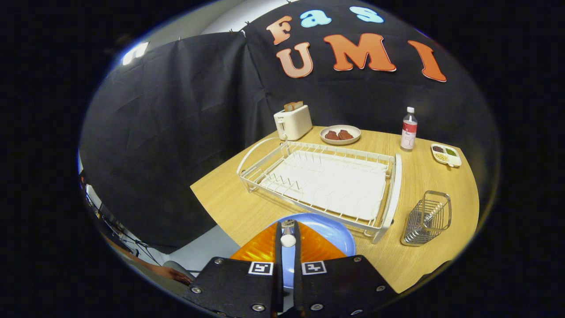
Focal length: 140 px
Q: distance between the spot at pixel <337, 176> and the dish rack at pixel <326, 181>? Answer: About 3.6 cm.
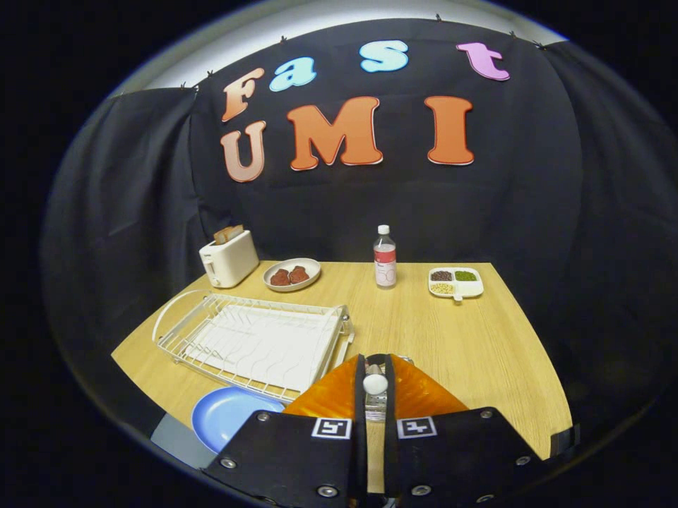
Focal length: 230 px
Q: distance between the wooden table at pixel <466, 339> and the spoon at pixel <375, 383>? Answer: About 37.9 cm.
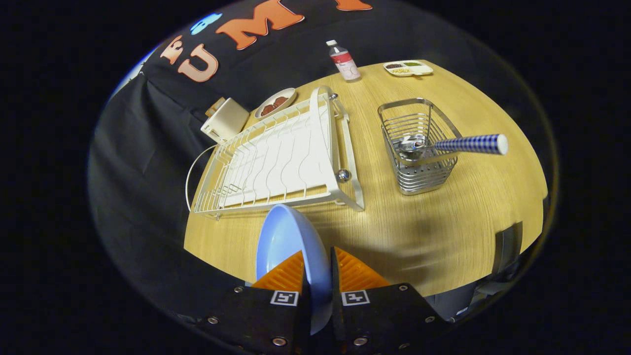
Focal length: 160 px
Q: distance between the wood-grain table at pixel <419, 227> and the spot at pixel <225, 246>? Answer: About 41.5 cm.
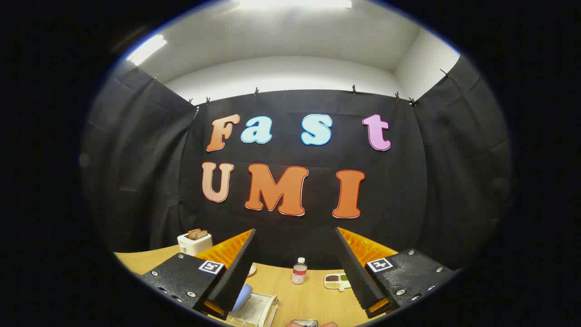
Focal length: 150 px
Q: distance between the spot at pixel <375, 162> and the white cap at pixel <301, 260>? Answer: About 65.2 cm.
